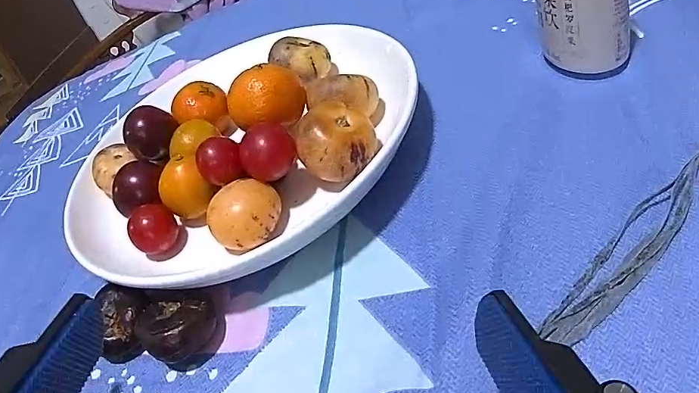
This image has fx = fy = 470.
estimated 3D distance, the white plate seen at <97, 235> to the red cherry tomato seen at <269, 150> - 13.9 centimetres.
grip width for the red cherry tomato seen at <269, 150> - 2.9 centimetres.
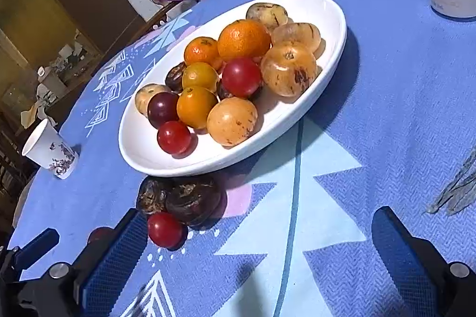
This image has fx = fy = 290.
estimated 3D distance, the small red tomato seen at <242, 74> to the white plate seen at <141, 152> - 12.9 centimetres.
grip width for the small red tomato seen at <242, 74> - 2.9 centimetres.
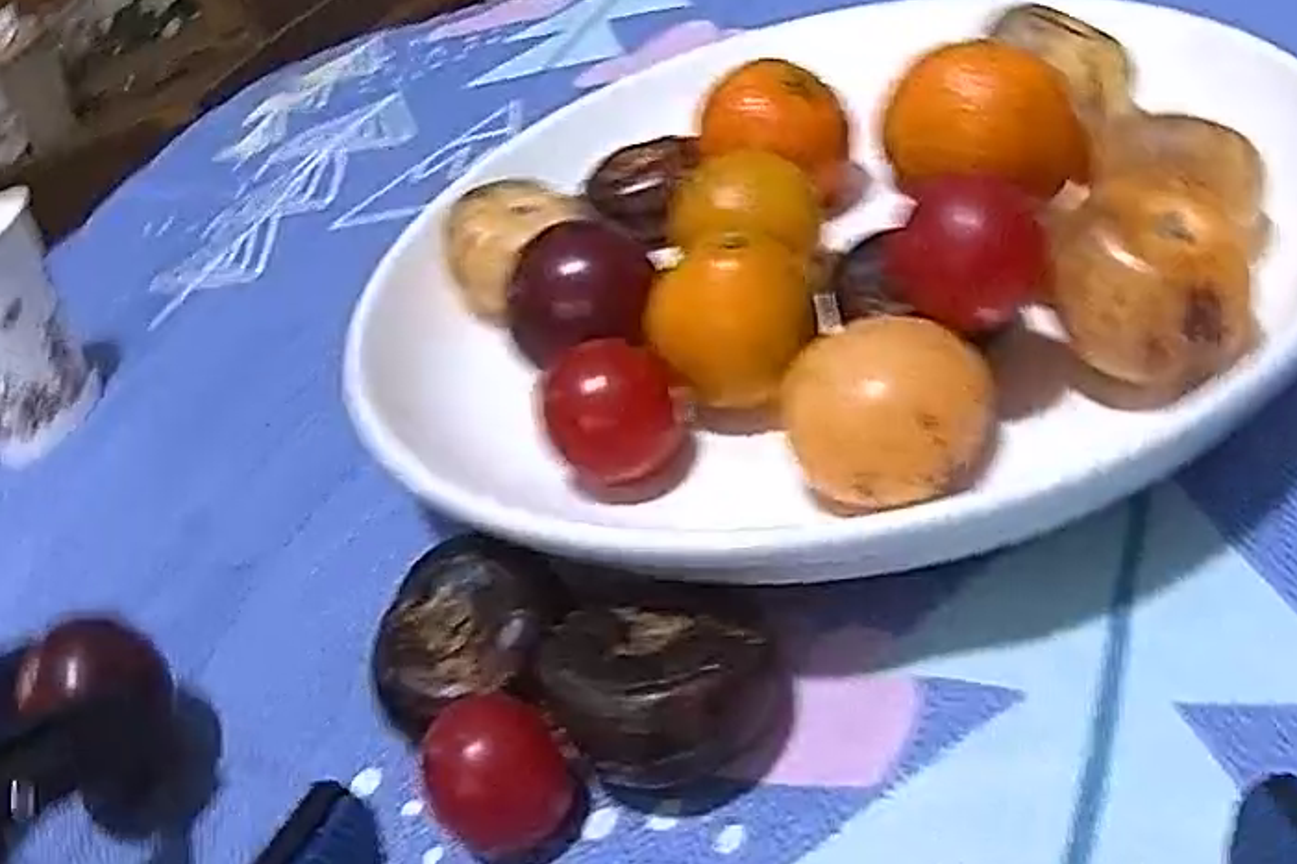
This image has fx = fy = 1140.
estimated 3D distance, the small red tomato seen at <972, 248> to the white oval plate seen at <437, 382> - 13.8 centimetres.
